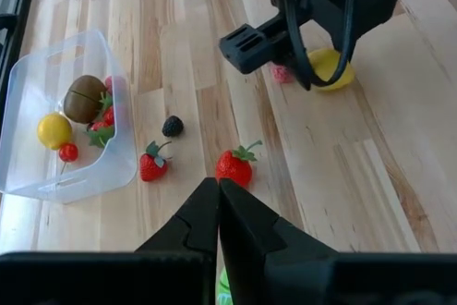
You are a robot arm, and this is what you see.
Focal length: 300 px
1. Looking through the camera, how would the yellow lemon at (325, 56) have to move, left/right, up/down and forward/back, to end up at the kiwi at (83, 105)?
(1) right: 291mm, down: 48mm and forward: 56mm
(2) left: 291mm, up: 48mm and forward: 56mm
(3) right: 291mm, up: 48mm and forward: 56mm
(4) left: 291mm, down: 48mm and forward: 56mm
(4)
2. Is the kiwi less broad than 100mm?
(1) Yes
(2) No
(1)
